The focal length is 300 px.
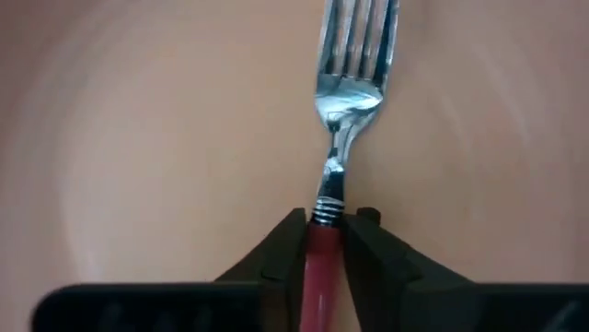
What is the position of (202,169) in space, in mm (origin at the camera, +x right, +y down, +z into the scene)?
(-36, 0, 114)

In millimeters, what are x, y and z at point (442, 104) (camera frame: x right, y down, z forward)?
(52, -23, 106)

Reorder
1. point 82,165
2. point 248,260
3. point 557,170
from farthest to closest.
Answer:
1. point 82,165
2. point 557,170
3. point 248,260

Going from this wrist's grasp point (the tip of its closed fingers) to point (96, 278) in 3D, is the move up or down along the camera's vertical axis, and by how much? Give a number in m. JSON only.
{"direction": "down", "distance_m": 0.024}

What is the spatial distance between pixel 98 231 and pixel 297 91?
9.6 centimetres

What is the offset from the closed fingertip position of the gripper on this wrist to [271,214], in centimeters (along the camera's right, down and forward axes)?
(-1.9, -0.2, 0.0)

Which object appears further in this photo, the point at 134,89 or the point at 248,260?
the point at 134,89

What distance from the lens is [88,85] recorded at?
0.120 m

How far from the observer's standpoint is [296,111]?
111 mm

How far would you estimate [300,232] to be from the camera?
0.083 m

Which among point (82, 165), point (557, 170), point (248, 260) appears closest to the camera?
point (248, 260)

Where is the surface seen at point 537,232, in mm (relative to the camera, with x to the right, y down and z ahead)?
(77, 21, 95)

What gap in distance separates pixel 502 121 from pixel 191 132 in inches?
4.42

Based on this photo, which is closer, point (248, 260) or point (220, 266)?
point (248, 260)

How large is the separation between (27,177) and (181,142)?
6.6 cm

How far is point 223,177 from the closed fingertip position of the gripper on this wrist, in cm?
4.1

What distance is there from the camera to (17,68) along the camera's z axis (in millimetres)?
115

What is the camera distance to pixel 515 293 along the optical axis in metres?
0.035

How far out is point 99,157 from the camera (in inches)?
4.75

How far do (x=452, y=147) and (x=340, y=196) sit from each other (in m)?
0.044

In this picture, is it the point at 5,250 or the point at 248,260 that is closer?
the point at 248,260

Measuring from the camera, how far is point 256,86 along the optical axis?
4.43 inches

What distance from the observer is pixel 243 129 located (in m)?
0.113

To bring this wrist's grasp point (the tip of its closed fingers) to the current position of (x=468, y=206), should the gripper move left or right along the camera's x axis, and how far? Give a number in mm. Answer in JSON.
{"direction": "right", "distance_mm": 50}

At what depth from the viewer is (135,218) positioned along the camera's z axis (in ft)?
0.382

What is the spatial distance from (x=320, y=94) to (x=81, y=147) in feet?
0.328

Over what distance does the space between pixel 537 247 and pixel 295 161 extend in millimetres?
83
